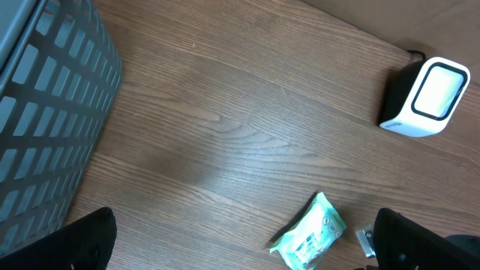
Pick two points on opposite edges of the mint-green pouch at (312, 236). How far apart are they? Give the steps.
Real size ≈ 6.5 cm
Edges: (297, 223), (326, 249)
Size in the image = √((326 - 297)² + (249 - 223)²) = 39 px
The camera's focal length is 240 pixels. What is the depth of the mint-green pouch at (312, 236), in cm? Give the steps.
Depth = focal length · real size / size in the image = 240 · 6.5 / 39 = 40.0 cm
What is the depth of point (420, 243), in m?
0.068
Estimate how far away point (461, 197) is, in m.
0.479
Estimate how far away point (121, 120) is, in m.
0.389
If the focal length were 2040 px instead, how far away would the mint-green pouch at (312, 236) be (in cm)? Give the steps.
Depth = focal length · real size / size in the image = 2040 · 6.5 / 39 = 340.0 cm
